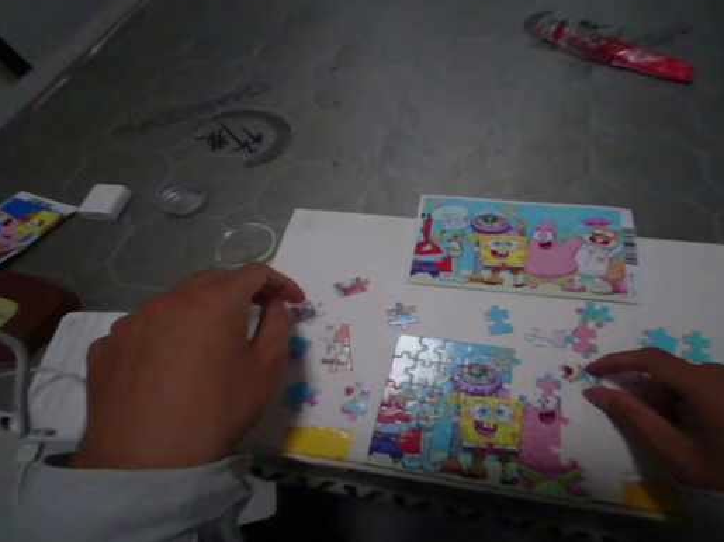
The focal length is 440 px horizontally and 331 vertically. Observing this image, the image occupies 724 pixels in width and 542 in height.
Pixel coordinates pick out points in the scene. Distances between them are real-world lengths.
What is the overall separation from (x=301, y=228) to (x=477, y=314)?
156mm

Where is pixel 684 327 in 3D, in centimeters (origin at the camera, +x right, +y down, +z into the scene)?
(20.7, 4.7, 26.9)

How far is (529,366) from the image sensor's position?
0.884 feet

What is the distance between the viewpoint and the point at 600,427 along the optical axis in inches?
9.78

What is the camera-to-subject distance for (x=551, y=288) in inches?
11.48

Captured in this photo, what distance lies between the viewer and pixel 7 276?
0.493 m

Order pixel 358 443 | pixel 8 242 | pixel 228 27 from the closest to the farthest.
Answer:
pixel 358 443, pixel 8 242, pixel 228 27

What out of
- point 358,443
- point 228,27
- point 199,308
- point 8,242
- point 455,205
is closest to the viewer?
point 199,308

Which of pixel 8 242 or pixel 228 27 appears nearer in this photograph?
pixel 8 242

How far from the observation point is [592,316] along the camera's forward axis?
0.280 meters

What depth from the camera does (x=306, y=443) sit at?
0.263 metres

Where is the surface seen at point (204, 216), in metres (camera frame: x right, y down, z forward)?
(-0.183, -0.085, 0.520)

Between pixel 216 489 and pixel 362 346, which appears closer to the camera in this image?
pixel 216 489

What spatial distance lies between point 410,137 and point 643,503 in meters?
0.524

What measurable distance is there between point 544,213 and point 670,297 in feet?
0.373

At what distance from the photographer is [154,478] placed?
158mm

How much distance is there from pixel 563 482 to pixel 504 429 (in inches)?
1.77

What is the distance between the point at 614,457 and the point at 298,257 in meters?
0.257

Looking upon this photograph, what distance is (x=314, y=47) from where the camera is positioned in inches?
27.04

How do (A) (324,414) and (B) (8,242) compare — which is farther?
(B) (8,242)

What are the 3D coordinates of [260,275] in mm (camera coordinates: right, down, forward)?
(-53, 3, 234)

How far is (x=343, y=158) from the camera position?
0.547 m

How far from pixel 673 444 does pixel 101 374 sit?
0.269 meters
